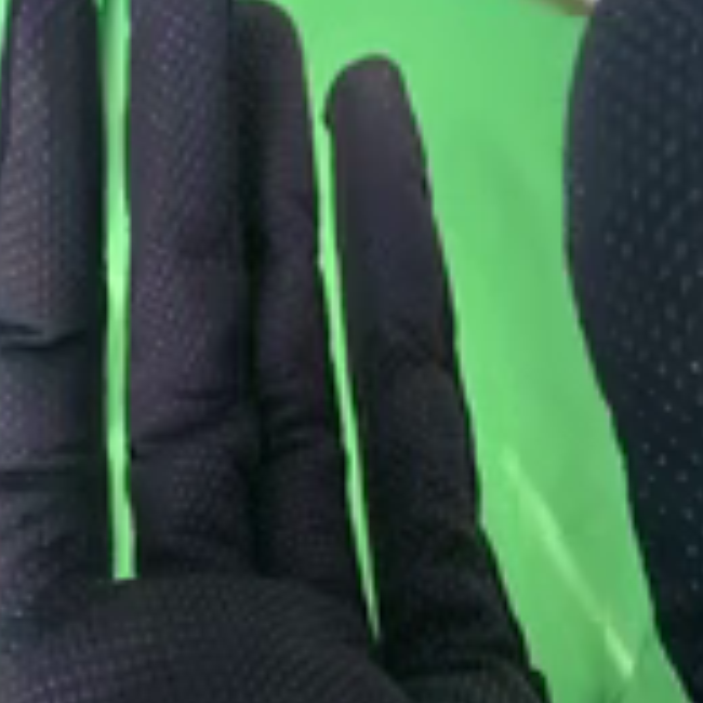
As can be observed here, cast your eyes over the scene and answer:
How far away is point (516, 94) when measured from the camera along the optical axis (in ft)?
4.00

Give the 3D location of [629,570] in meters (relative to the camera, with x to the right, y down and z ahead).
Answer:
(0.585, 0.259, 1.416)

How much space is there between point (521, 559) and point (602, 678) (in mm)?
261

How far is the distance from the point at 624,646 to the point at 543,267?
1.736ft

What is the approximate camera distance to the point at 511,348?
1295 mm

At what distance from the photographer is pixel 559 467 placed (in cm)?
135.1

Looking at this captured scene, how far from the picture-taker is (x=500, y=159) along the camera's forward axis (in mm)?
1234

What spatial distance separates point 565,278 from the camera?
1.30m

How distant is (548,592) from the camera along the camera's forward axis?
4.561ft

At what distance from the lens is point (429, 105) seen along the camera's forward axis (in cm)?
119.7

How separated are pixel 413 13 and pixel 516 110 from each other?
0.753 ft

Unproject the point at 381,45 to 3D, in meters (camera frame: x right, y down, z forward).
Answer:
(0.055, -0.330, 1.169)

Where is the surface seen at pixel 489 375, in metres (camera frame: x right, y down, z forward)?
(0.273, 0.025, 1.295)

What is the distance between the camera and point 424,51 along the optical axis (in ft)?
3.87

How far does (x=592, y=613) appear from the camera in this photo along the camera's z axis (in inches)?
56.12
